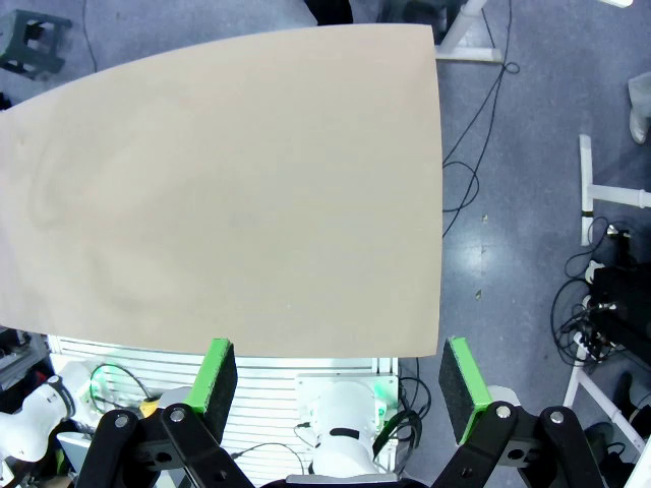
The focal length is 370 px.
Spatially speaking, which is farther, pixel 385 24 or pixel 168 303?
pixel 168 303

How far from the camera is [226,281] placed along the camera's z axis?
66.2cm

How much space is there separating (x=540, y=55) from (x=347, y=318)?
4.879 ft

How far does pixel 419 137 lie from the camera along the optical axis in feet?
1.910

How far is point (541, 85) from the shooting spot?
131.0 centimetres

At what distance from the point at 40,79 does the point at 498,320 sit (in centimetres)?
280.1

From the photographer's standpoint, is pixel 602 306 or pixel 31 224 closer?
pixel 31 224

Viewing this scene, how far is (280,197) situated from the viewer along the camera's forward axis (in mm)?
623

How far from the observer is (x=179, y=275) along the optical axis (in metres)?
0.670

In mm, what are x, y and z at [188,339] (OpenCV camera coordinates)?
(-279, 176, 695)

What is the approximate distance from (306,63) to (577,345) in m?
1.772

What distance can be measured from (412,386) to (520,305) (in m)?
0.629

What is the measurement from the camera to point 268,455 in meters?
0.908

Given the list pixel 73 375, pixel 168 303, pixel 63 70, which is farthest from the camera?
pixel 63 70

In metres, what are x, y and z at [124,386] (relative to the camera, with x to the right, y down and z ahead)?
(-0.589, 0.394, 0.912)

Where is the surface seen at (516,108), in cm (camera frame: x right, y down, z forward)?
(80.5, -61.1, 134.8)

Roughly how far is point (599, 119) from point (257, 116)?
159.4 cm

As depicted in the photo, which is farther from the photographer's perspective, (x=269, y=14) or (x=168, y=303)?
(x=269, y=14)

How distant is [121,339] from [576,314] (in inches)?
71.60

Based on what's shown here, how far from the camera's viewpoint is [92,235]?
0.675m

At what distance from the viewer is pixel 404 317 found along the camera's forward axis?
2.105ft

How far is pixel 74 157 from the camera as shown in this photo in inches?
25.41

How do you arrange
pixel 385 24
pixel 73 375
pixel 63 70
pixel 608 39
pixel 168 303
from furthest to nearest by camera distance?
pixel 63 70
pixel 608 39
pixel 73 375
pixel 168 303
pixel 385 24
